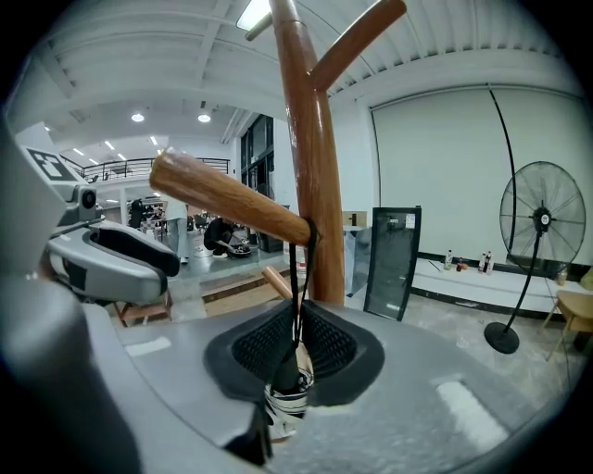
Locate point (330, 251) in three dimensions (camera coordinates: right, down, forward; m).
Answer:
(0.023, 0.014, 0.096)

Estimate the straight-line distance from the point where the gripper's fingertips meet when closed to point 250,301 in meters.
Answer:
1.532

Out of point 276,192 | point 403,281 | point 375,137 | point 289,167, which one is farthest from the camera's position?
point 276,192

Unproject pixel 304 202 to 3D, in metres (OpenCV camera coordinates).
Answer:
(0.005, -0.020, 0.092)

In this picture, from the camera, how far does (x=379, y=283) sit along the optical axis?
1091 millimetres

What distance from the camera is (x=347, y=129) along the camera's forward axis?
5.648ft

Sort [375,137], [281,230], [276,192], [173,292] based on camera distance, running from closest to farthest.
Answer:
[281,230] → [173,292] → [375,137] → [276,192]

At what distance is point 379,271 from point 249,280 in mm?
1440

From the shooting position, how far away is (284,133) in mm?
2797

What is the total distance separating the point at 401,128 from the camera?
131.2cm

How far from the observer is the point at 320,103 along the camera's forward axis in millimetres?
75

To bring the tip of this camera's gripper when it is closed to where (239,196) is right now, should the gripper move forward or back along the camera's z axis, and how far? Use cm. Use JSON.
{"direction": "back", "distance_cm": 3.3}

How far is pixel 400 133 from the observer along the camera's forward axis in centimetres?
134.4

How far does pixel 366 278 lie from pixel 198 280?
2203 mm

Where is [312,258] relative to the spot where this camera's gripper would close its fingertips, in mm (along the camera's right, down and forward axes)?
(20, -32, 2)

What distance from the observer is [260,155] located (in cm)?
428.5

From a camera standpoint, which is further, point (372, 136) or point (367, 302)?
point (372, 136)

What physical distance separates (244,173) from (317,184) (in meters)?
6.787

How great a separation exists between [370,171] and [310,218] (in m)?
1.965

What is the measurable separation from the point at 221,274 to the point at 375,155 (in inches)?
103.53

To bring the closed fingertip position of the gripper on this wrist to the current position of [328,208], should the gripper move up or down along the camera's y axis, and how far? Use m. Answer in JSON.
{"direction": "up", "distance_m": 0.068}

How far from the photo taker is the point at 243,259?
2096mm

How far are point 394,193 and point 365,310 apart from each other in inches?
57.65

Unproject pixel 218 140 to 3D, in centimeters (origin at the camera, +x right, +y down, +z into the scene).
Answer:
(-400.2, -467.6, 584.9)

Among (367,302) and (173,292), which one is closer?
(367,302)

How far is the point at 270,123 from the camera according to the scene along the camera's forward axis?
380.6 cm
